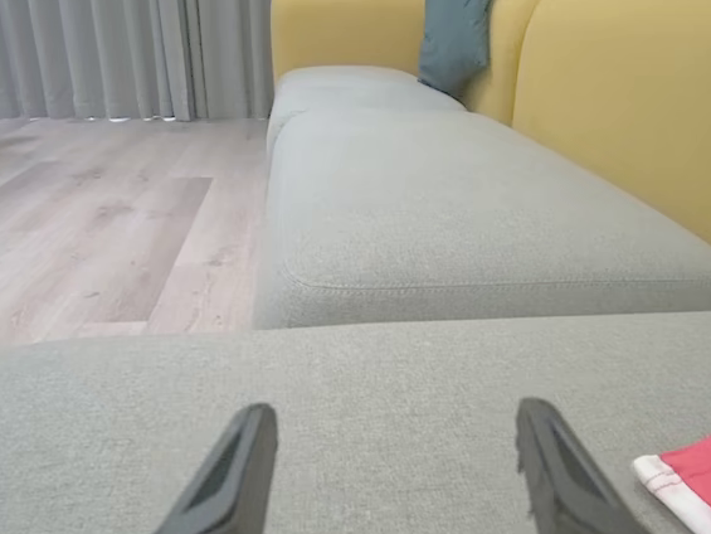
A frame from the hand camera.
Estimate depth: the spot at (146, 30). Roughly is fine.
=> approximately 3.5 m
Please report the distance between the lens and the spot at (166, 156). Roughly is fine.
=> approximately 2.8 m
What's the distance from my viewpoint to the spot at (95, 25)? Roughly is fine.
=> approximately 3.5 m
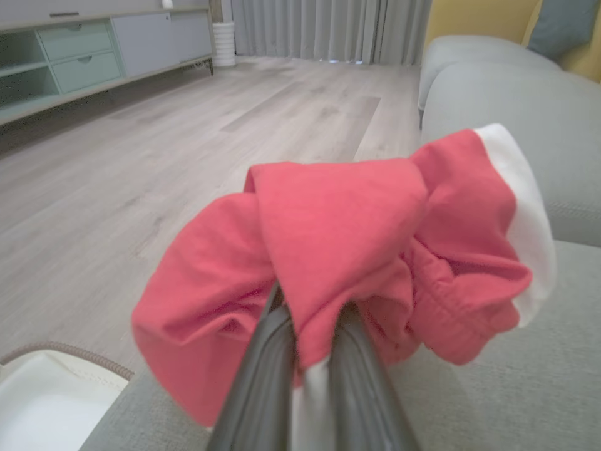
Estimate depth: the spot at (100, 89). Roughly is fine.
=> approximately 1.8 m
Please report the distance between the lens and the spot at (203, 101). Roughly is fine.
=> approximately 2.0 m
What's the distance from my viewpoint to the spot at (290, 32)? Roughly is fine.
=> approximately 3.3 m
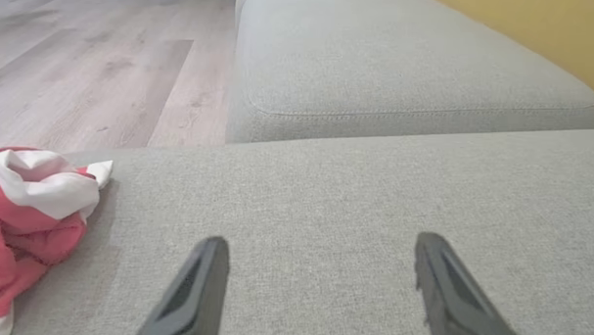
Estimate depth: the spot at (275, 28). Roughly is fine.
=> approximately 1.0 m
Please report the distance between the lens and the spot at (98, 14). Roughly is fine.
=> approximately 3.0 m
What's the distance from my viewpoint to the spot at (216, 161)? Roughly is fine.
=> approximately 0.4 m
